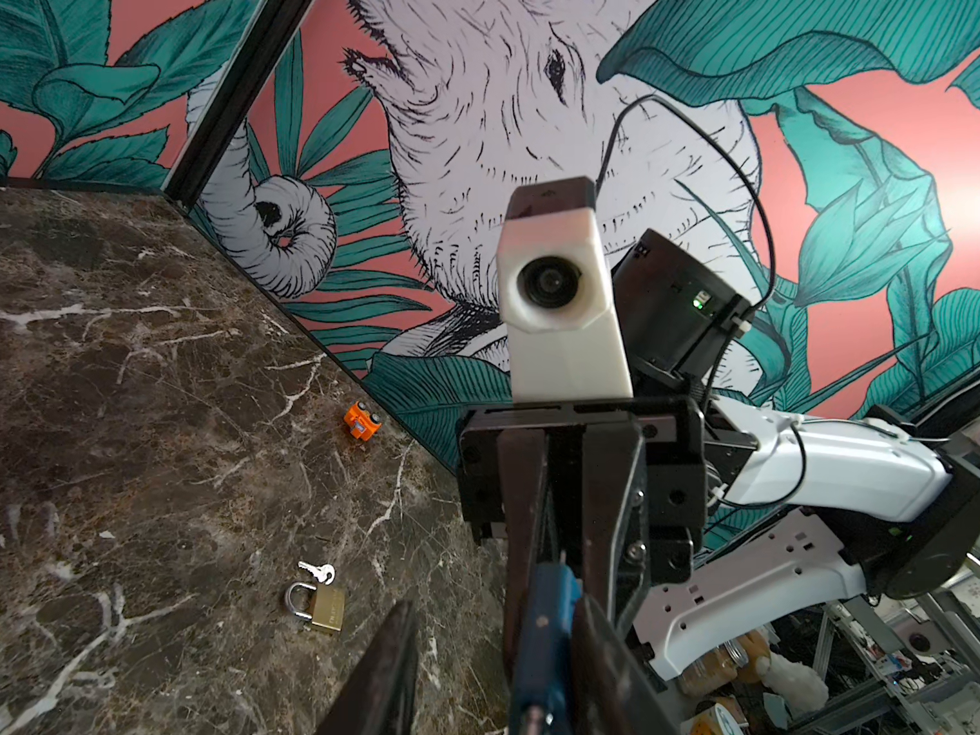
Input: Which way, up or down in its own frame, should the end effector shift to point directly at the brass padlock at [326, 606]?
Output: down
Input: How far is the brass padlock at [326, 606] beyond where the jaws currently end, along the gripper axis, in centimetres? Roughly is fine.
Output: 19 centimetres
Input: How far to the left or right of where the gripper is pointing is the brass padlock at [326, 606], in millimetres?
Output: 136 millimetres to the left
